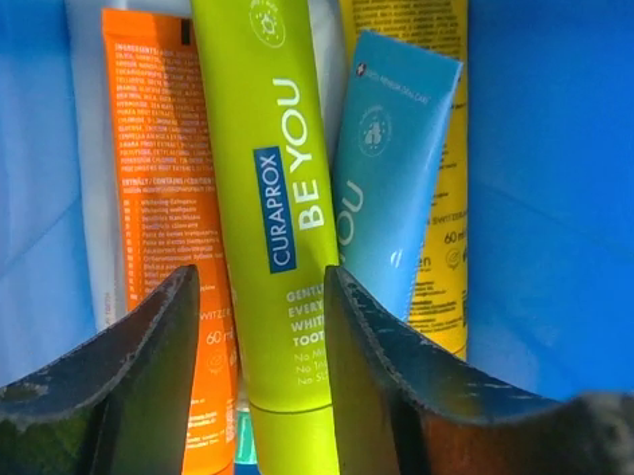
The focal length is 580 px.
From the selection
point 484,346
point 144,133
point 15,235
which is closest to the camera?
point 15,235

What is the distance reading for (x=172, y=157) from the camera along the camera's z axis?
0.491 ft

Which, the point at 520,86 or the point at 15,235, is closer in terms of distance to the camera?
the point at 15,235

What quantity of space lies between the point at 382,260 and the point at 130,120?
0.250ft

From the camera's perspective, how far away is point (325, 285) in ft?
0.44

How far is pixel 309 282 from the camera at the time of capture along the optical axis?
0.492ft

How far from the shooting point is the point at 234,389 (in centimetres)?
16.3

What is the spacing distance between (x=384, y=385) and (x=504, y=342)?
11.5 cm

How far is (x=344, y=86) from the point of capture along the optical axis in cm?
17.2

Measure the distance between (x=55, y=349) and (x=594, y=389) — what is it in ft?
0.43

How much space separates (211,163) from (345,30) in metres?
0.06

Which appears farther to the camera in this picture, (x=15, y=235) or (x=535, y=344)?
(x=535, y=344)

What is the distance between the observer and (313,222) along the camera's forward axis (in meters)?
0.15

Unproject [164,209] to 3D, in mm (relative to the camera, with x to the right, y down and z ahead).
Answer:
(-40, -7, 150)

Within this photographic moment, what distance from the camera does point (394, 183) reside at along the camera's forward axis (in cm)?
15.1

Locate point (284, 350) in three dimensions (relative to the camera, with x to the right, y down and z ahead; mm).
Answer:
(-9, 29, 150)

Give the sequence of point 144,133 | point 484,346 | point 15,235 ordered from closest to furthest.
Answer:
point 15,235 < point 144,133 < point 484,346

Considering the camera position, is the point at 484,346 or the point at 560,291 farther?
the point at 484,346

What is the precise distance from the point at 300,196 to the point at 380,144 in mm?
26

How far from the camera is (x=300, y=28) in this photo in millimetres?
152

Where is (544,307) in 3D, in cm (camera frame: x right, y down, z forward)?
(5.9, 1.8, 15.8)

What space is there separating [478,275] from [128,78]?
0.404 feet

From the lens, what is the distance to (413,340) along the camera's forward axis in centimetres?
9.7
